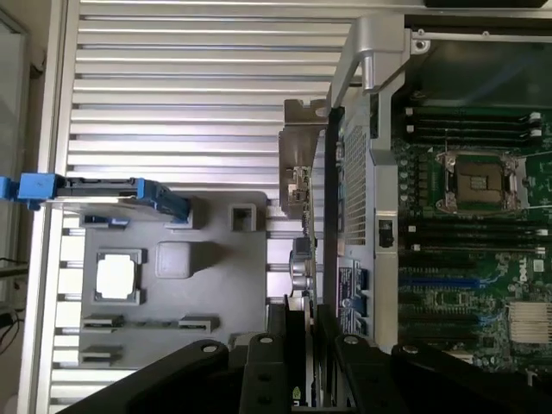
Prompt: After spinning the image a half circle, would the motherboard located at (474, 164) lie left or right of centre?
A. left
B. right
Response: A

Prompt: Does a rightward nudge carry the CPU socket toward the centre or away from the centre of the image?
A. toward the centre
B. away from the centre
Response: B

